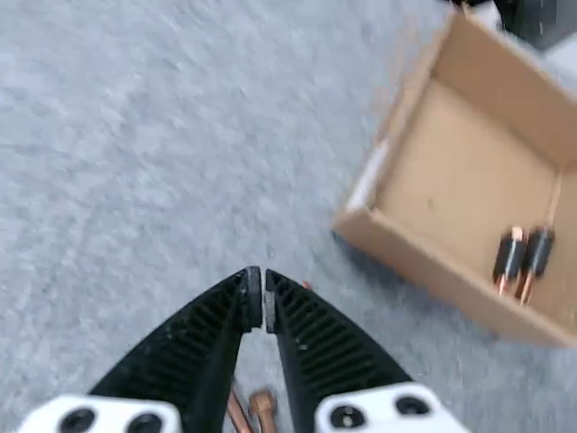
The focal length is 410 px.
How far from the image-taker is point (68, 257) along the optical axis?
0.265 meters

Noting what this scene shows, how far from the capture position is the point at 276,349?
28.5cm

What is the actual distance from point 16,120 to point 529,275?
1.292 ft

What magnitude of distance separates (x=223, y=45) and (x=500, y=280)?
0.286 meters

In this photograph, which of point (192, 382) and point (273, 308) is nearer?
point (192, 382)

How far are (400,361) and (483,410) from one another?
7.7cm

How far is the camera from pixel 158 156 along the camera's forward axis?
0.961 ft

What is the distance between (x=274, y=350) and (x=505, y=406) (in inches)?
7.40

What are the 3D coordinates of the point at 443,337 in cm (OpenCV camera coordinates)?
(12.6, 9.7, 31.4)

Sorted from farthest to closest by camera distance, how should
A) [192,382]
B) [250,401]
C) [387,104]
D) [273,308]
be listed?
1. [387,104]
2. [250,401]
3. [273,308]
4. [192,382]

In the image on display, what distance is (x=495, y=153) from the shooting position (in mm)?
362

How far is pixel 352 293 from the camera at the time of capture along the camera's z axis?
0.304m

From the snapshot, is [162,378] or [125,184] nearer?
[162,378]

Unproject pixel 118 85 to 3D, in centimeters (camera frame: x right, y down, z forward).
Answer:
(-11.5, -9.1, 29.8)

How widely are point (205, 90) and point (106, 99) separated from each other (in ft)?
0.231

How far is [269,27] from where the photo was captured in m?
0.337

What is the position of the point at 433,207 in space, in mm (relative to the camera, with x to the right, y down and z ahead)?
(127, -3, 337)

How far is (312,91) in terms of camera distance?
1.065ft

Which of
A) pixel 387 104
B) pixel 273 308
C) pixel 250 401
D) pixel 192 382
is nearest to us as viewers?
pixel 192 382

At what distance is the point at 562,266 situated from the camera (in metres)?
0.310

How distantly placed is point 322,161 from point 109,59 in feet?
0.570

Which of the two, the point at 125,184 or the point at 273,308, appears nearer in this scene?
the point at 273,308

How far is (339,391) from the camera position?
0.269 feet
